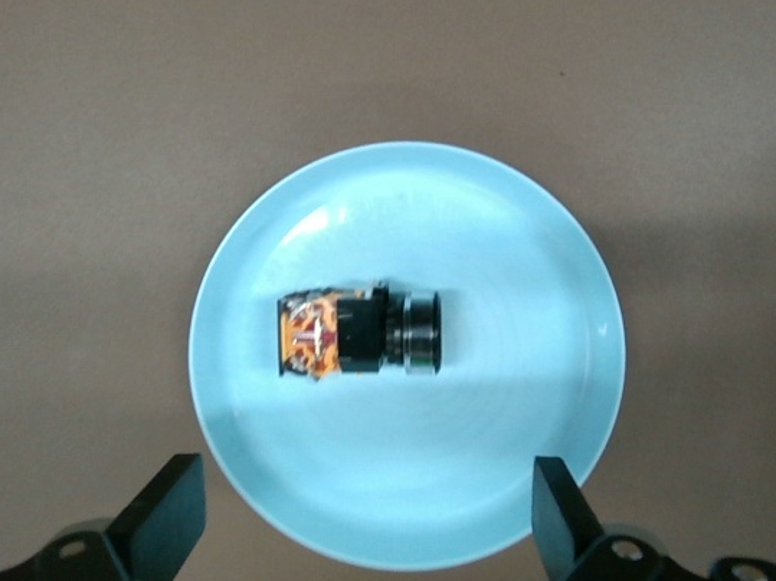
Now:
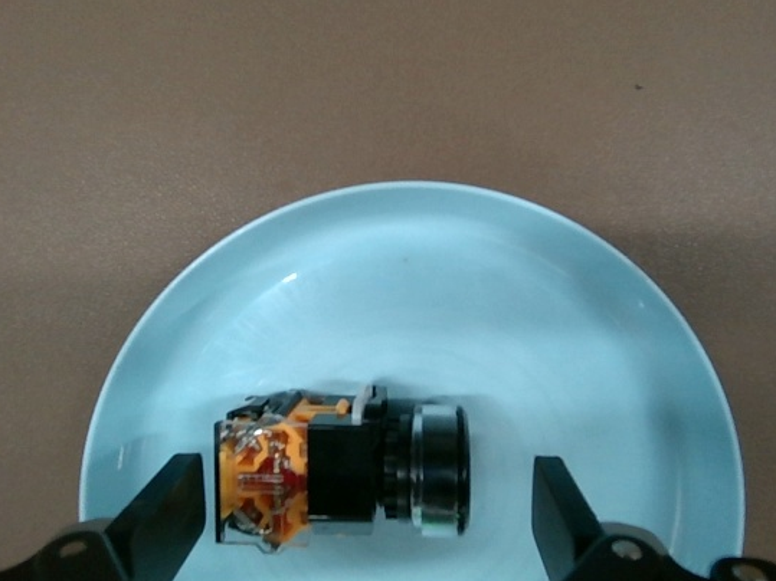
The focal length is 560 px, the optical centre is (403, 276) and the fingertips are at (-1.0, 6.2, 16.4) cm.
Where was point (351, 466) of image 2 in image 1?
[364, 327]
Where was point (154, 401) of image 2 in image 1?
[233, 296]
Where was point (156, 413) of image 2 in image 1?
[235, 302]
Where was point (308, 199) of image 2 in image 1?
[333, 155]
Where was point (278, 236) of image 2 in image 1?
[313, 181]
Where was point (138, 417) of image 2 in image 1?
[223, 304]
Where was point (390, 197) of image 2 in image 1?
[389, 153]
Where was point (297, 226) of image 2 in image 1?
[326, 174]
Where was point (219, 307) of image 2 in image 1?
[274, 230]
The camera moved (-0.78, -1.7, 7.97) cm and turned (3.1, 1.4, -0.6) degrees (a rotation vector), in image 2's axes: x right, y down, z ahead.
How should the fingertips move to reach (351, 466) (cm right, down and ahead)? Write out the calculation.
Match in image 1: (364, 327)
Lens distortion: small
Without the rotation = (364, 327) rotated by (-3.1, -1.4, 0.6) degrees = (349, 357)
Parallax in y = 357 - 466 = -109 px
Pixels from centre = 357 - 276 = 81 px
Depth = (focal length · move down - pixels from centre · move ahead) / parallax = (560 · (-1.7) - 81 · 7.97) / (-109) = (-952 - 645.57) / (-109) = -1597.57 / (-109) = 14.7 cm
Right of the camera = (x - centre x) · depth / focal length = (351 - 403) · 14.7 / 560 = -1.4 cm
Down from the camera = (y - centre y) · depth / focal length = (466 - 276) · 14.7 / 560 = 5.0 cm
From the fingertips = (right, down, depth) - fingertips = (-1.4, 5.0, 14.7) - (-1.0, 6.2, 16.4) = (-0.4, -1.2, -1.7) cm
Between the fingers? maybe
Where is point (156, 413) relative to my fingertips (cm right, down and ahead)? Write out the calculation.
Match in image 1: (235, 302)
Lens distortion: small
Without the rotation = (235, 302) rotated by (-3.1, -1.4, 0.6) degrees = (219, 331)
Parallax in y = 331 - 413 = -82 px
Pixels from centre = 331 - 276 = 55 px
Depth = (focal length · move down - pixels from centre · move ahead) / parallax = (560 · (-1.7) - 55 · 7.97) / (-82) = (-952 - 438.35) / (-82) = -1390.35 / (-82) = 17.0 cm
Right of the camera = (x - centre x) · depth / focal length = (156 - 403) · 17.0 / 560 = -7.5 cm
Down from the camera = (y - centre y) · depth / focal length = (413 - 276) · 17.0 / 560 = 4.2 cm
From the fingertips = (right, down, depth) - fingertips = (-7.5, 4.2, 17.0) - (-1.0, 6.2, 16.4) = (-6.5, -2.0, 0.6) cm
Between the fingers? no
